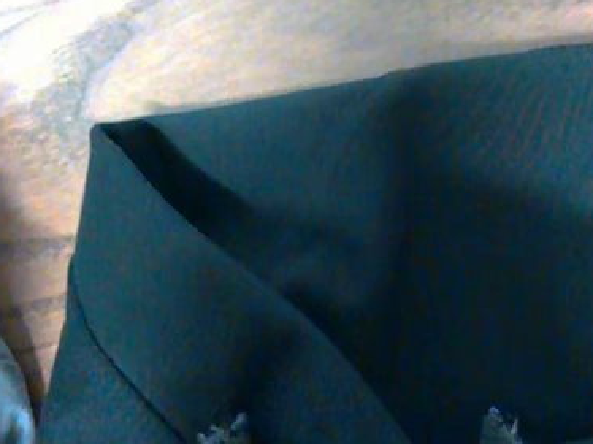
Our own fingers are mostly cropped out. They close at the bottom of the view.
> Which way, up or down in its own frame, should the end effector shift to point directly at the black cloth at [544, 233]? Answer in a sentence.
It's up in the gripper's frame.
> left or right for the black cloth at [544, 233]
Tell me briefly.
Right, no doubt.
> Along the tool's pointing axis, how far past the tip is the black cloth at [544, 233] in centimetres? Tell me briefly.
Estimated 2.5 centimeters.
